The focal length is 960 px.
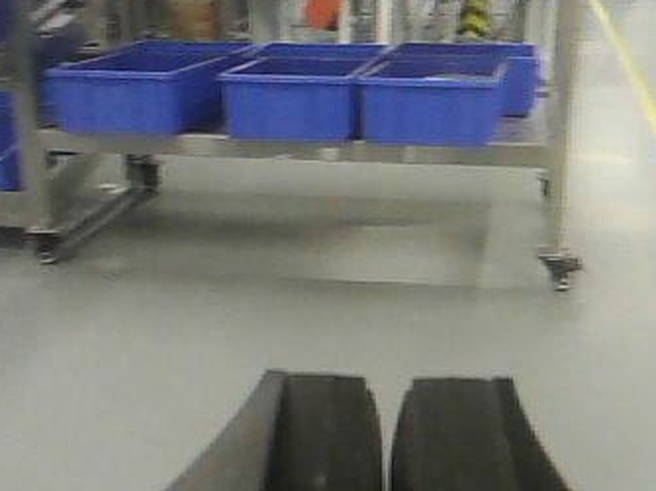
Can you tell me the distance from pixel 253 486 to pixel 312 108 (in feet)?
6.825

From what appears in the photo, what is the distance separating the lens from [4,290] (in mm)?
2476

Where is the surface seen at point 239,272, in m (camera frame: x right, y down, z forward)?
(-0.236, 0.073, 2.602)

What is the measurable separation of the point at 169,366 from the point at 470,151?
33.57 inches

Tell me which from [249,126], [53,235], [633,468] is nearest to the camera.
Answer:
[633,468]

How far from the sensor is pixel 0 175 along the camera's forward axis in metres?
2.703

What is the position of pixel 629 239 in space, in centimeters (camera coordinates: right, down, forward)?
(85.8, -1.7, 272.9)

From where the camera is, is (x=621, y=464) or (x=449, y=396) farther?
(x=621, y=464)

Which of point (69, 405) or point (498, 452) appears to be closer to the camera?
point (498, 452)

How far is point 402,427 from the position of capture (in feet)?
0.322

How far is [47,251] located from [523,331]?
4.293 ft

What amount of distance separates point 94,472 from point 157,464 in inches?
4.46

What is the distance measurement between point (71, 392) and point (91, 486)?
352 mm

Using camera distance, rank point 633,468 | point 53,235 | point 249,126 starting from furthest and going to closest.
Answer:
1. point 53,235
2. point 249,126
3. point 633,468

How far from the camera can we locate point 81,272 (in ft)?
8.407

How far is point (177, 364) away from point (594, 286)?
105.4 cm

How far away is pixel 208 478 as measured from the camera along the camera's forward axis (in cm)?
9.1

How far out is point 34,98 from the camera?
2.515 metres

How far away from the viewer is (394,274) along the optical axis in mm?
2565

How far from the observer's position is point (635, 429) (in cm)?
185.5

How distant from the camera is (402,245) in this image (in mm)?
2725

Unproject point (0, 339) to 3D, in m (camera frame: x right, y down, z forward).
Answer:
(-0.740, 0.212, 2.234)
